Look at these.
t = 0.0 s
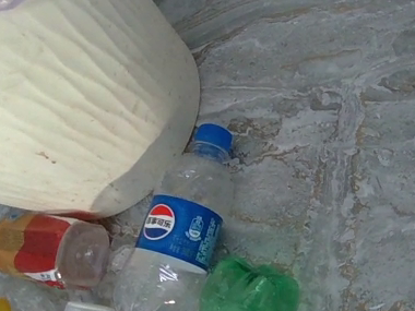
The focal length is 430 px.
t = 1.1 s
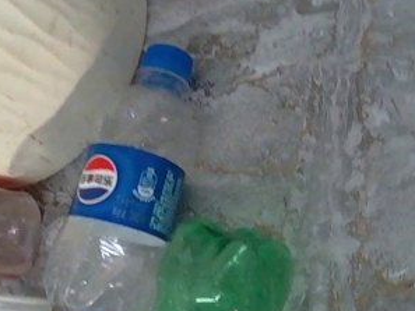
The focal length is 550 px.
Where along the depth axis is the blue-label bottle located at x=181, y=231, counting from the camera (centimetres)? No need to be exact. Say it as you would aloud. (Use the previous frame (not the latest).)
Thirty centimetres.
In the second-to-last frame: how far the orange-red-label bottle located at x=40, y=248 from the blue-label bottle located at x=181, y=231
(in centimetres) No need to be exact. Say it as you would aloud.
Thirteen centimetres.
